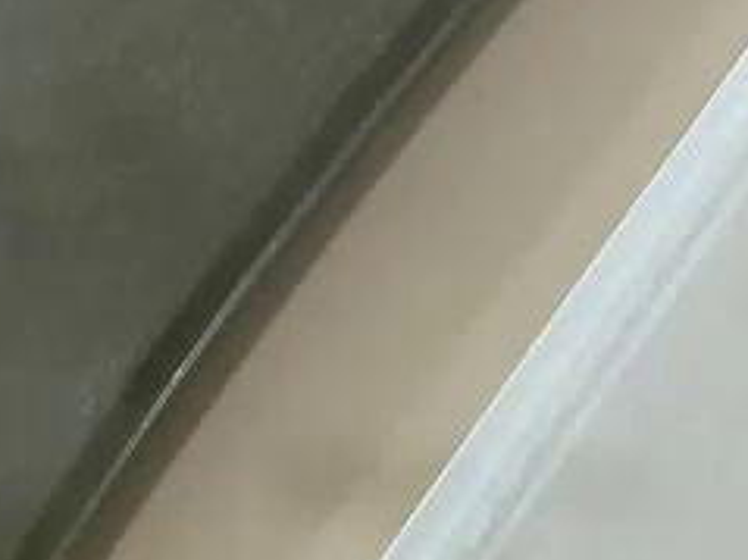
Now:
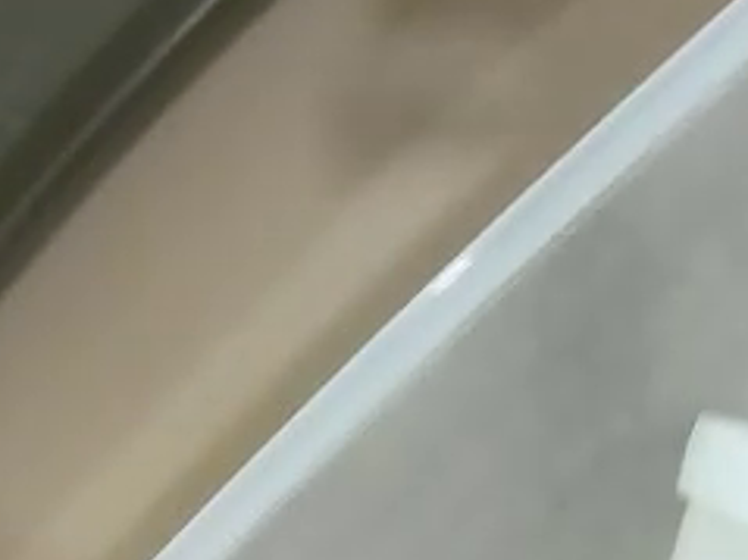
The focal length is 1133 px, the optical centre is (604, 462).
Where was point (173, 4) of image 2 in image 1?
out of view
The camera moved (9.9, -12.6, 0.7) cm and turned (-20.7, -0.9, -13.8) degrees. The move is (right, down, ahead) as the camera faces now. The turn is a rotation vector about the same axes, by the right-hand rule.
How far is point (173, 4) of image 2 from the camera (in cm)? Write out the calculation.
In image 1: out of view, so can't triangulate
Estimated depth ≈ 19.0 cm
